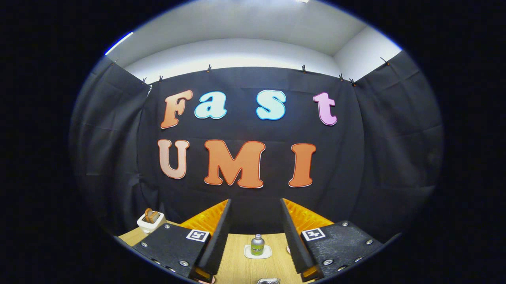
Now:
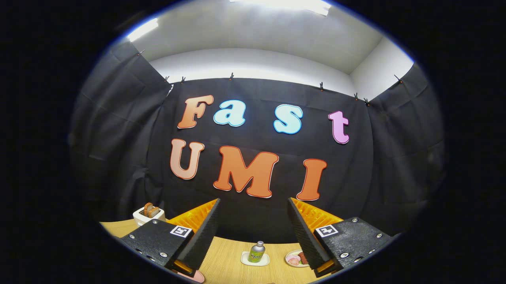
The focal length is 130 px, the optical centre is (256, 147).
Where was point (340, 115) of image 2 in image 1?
[325, 97]
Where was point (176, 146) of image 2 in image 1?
[162, 147]
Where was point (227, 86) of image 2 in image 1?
[205, 78]
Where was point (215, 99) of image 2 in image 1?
[194, 94]
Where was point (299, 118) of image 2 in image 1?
[283, 103]
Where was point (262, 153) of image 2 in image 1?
[248, 143]
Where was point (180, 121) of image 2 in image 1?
[162, 121]
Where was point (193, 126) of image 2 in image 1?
[175, 124]
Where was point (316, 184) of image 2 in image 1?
[307, 169]
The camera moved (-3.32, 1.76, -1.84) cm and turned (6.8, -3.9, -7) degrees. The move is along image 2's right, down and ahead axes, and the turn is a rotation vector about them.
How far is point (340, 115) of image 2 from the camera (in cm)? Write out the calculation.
In image 1: (325, 97)
Lens distortion: too large to triangulate
Depth by eye ≈ 76.0 cm
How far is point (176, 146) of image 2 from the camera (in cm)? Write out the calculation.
In image 1: (162, 147)
Lens distortion: too large to triangulate
Depth by eye ≈ 78.5 cm
